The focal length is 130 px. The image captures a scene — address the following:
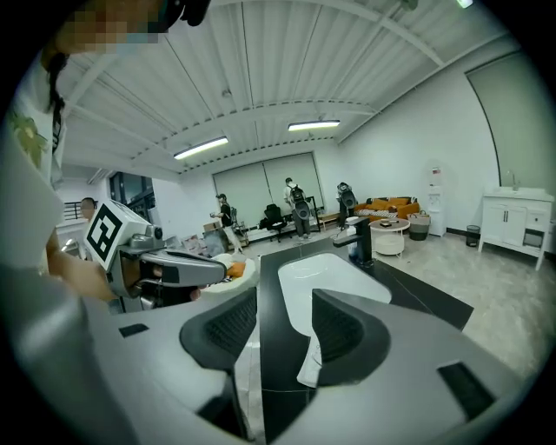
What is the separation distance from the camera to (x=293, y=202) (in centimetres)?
326.4

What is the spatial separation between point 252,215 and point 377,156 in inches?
163.88

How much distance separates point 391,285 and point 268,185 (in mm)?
4304

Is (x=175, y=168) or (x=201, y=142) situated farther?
(x=175, y=168)

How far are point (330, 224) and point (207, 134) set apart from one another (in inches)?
159.42

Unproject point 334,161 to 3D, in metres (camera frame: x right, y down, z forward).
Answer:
(1.901, -2.277, 4.237)

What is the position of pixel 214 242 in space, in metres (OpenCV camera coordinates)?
(-1.985, 0.538, 3.647)

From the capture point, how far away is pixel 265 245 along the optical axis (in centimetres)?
383.3

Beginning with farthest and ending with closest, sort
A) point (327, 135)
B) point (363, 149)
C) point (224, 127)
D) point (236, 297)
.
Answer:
1. point (327, 135)
2. point (363, 149)
3. point (224, 127)
4. point (236, 297)

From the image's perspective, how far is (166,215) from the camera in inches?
133.58

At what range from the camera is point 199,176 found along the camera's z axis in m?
3.904

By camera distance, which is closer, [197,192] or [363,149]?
[363,149]

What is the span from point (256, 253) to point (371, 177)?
395.2 cm

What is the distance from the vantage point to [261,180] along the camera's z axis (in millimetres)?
4242

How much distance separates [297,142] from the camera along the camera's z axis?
4.070 m

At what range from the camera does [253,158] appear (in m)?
4.025

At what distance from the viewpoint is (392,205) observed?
2567 mm

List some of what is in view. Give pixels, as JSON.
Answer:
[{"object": "white bottle", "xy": [309, 366]}]
